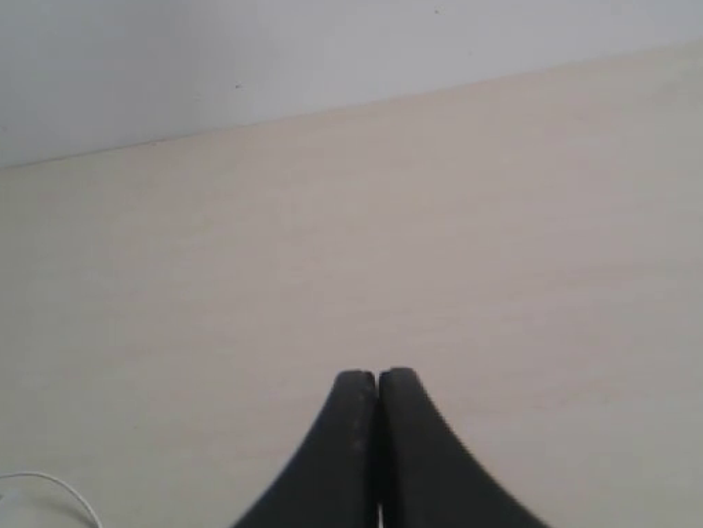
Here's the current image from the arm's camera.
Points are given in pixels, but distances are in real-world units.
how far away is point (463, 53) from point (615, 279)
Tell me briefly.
Straight-line distance, point (615, 279) to point (463, 53): 32.9 cm.
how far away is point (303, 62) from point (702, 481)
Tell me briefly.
Straight-line distance, point (702, 481) to point (303, 62): 50.3 cm.
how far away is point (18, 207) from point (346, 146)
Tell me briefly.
Straight-line distance, point (346, 146) to point (18, 207): 30.6 cm.
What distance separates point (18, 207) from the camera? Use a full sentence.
From where the picture was taken, point (18, 207) is about 63.3 cm away.
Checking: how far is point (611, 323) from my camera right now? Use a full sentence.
From the look of it, point (611, 323) is 37.7 cm from the camera.
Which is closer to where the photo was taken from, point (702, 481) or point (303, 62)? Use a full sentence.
Between point (702, 481) and point (303, 62), the one more in the foreground is point (702, 481).
